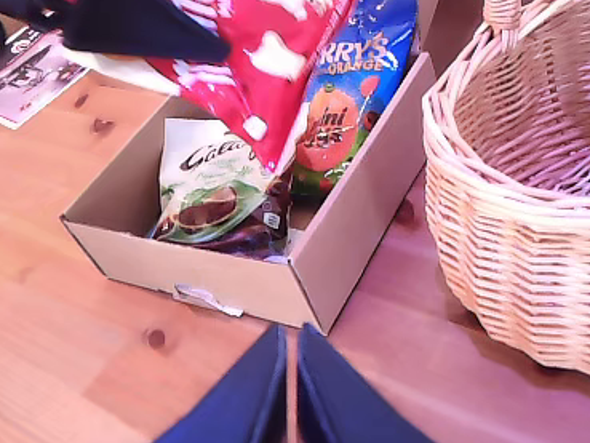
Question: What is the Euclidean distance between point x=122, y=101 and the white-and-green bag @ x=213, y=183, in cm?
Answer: 26.4 centimetres.

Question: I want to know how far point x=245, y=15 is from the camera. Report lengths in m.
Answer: 0.373 metres.

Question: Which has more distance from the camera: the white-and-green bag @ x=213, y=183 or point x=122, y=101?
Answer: Point x=122, y=101.

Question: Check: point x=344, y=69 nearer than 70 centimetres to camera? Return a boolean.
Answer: True

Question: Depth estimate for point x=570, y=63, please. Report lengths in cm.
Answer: 42.3 centimetres.

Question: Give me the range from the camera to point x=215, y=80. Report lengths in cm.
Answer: 38.0 centimetres.

